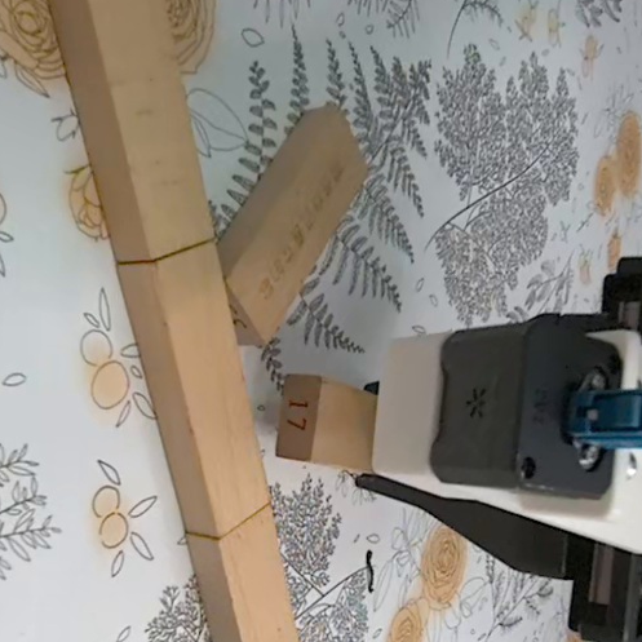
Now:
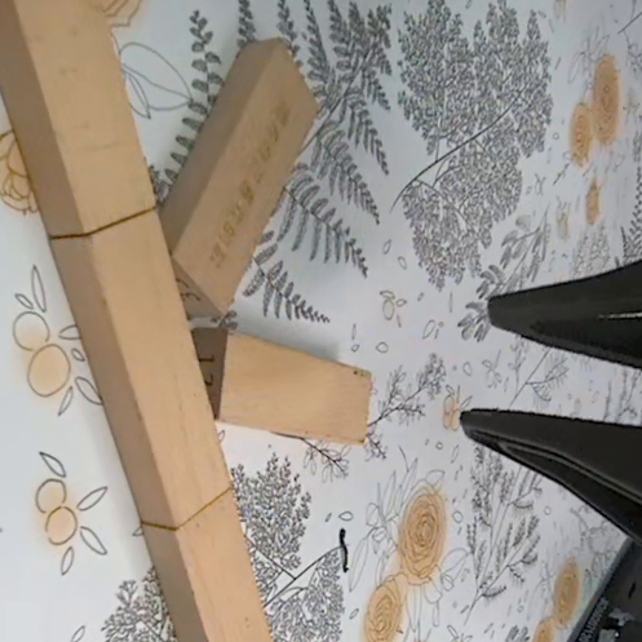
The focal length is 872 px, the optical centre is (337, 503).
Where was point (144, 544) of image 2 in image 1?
[187, 553]
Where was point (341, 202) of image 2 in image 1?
[379, 240]
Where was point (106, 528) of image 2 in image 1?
[154, 536]
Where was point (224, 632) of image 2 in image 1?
[258, 640]
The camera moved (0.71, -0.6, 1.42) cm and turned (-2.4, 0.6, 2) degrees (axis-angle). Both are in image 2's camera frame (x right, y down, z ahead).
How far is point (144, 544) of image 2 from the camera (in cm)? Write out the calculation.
In image 1: (187, 553)
Lens distortion: small
Corrected for the turn = (187, 553) rotated by (2.4, -0.6, -2) degrees = (179, 522)
Parallax in x = 179 - 144 = 35 px
Pixels from centre = 179 - 337 = -158 px
Depth = (focal length * move right - pixels from centre * move ahead) / parallax = (872 * 0.71 - (-158) * 1.42) / 35 = (619.12 - (-224.36)) / 35 = 843.48 / 35 = 24.1 cm
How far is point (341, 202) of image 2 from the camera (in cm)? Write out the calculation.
In image 1: (379, 240)
Lens distortion: small, but non-square pixels can throw off triangulation
Depth by eye ~ 30.6 cm
